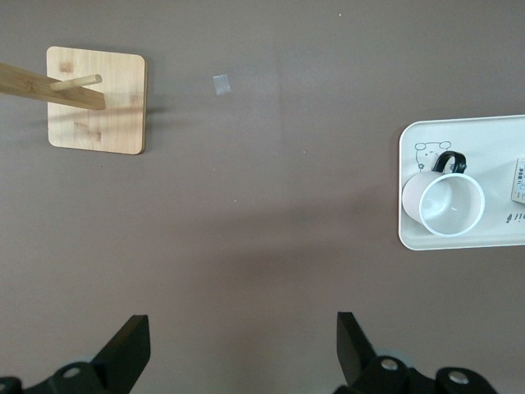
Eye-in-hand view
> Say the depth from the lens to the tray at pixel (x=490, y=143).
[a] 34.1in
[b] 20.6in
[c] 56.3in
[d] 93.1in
b
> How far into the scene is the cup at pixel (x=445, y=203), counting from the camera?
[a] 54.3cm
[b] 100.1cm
a
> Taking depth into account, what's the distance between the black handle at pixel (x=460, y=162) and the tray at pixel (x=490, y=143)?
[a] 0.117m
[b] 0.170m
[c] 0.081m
a
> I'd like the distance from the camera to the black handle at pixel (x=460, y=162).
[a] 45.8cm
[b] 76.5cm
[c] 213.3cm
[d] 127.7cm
a
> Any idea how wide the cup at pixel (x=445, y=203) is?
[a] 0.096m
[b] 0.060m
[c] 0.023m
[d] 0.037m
a
